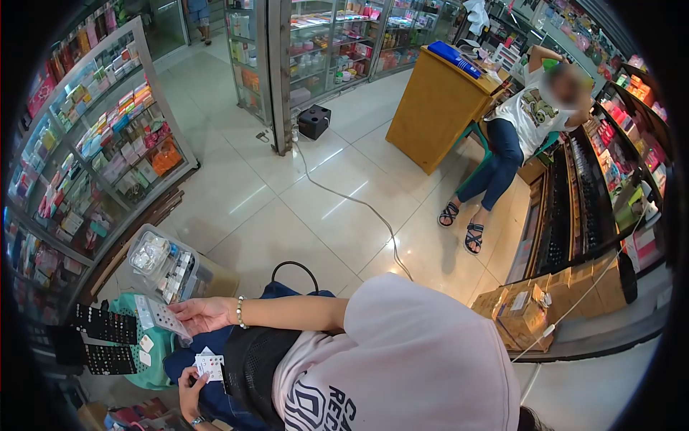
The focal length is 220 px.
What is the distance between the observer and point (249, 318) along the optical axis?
0.337 m

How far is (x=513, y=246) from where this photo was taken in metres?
1.270

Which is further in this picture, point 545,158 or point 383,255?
point 545,158

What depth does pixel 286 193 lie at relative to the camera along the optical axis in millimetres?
1201

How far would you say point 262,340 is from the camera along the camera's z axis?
0.310 metres

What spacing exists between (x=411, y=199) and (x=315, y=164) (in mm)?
619

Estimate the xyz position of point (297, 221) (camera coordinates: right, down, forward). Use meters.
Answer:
(-0.236, 0.012, 1.118)

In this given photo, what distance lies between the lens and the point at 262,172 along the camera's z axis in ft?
4.103

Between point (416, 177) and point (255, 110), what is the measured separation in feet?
4.014

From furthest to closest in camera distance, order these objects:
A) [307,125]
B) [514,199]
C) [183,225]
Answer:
1. [514,199]
2. [307,125]
3. [183,225]

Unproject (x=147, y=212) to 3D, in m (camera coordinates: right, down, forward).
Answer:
(-1.219, -0.039, 0.957)

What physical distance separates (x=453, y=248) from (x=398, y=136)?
2.628 ft

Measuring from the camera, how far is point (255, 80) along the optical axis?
1.099 m

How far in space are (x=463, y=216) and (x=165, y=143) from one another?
200.3 centimetres

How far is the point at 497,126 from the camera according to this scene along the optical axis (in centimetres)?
93.6

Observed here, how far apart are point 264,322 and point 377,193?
3.392 ft

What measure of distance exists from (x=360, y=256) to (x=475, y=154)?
140.9 cm

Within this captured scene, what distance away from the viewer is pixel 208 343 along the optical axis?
0.374m

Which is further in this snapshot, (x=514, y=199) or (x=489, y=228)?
(x=514, y=199)

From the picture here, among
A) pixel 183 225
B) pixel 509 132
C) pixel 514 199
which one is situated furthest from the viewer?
pixel 514 199

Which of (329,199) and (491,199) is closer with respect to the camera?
(491,199)

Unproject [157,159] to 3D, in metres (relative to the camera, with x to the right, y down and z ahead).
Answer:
(-1.082, -0.341, 0.902)

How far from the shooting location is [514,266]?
45.11 inches
